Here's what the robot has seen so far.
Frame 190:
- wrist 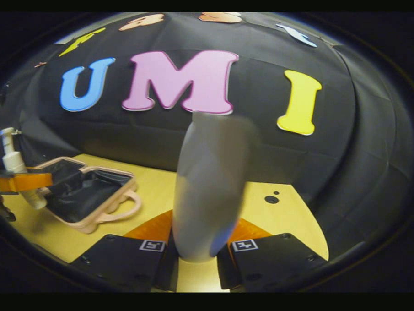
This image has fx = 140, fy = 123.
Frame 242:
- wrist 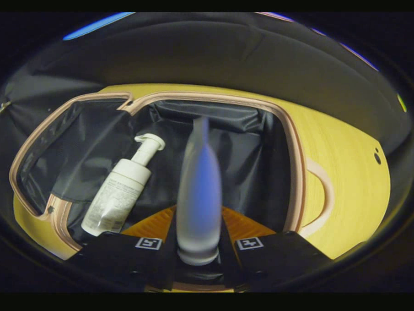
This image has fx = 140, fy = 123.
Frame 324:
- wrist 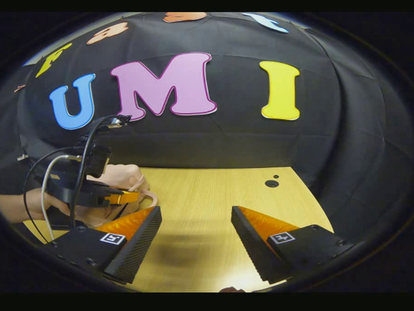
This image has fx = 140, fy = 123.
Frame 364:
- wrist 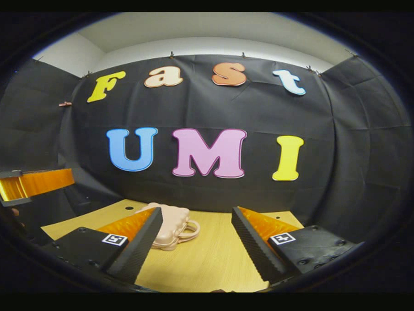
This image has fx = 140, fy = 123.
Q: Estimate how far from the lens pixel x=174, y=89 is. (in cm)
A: 62.1
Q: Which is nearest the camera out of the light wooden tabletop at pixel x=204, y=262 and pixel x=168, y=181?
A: light wooden tabletop at pixel x=204, y=262
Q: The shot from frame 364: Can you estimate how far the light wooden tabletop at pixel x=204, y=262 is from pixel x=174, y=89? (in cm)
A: 86.0
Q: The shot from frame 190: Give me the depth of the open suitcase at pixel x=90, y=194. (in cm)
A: 28.4
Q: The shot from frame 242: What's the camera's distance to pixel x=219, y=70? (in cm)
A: 26.2
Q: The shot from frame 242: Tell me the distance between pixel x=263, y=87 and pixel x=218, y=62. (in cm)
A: 13.1
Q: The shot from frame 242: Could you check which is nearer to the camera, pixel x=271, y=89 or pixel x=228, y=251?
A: pixel x=228, y=251
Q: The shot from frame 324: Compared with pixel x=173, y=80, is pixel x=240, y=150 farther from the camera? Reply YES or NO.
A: YES
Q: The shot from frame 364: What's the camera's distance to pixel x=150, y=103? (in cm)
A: 63.9
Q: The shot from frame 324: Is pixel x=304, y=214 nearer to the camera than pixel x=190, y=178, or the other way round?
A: pixel x=304, y=214
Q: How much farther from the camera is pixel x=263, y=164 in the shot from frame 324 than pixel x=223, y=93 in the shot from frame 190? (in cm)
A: 21.5
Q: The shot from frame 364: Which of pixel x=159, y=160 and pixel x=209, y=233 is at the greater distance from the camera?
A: pixel x=159, y=160
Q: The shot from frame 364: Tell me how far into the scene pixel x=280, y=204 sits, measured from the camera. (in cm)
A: 67.2
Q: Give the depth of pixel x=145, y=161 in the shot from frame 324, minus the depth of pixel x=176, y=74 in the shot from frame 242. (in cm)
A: 26.1
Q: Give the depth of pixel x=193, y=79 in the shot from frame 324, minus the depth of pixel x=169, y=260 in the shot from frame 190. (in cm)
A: 30.5
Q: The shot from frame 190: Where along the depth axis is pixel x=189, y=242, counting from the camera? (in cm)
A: 6.8
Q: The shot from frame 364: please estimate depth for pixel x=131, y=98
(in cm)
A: 63.8
